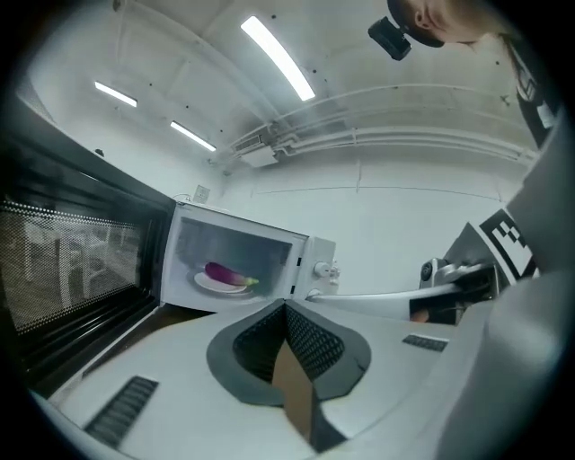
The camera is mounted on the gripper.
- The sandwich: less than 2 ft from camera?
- I don't see any sandwich in this image.
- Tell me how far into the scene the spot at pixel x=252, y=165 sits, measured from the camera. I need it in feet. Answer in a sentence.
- The spot at pixel x=252, y=165 has a depth from the camera of 11.1 ft.
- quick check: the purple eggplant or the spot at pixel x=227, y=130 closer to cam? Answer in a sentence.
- Comparing the purple eggplant and the spot at pixel x=227, y=130, the smaller distance from the camera belongs to the purple eggplant.
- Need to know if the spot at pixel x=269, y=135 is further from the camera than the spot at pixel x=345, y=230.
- yes
